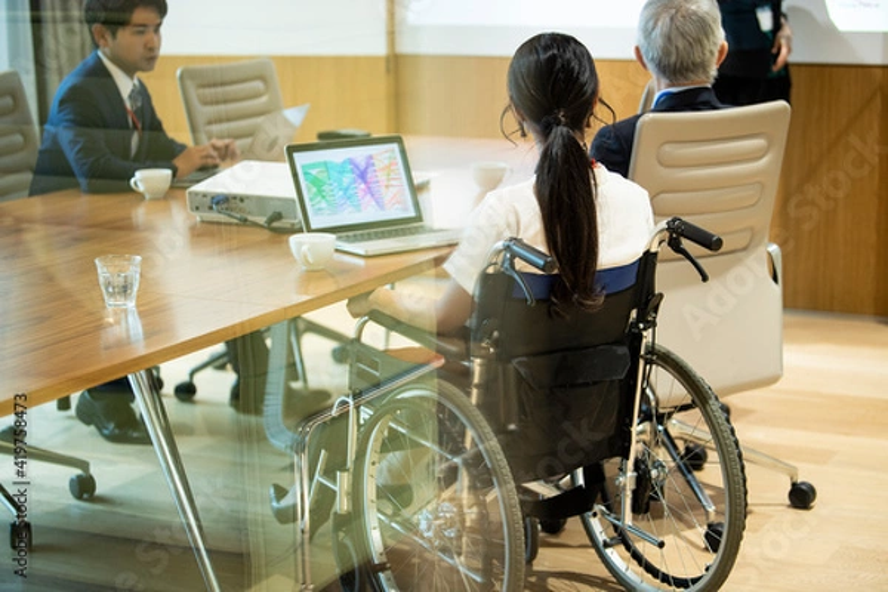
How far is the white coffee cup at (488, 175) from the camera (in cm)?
478.4
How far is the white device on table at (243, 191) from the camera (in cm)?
441.2
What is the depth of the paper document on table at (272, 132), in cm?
416.0
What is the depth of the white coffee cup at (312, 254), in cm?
475.6
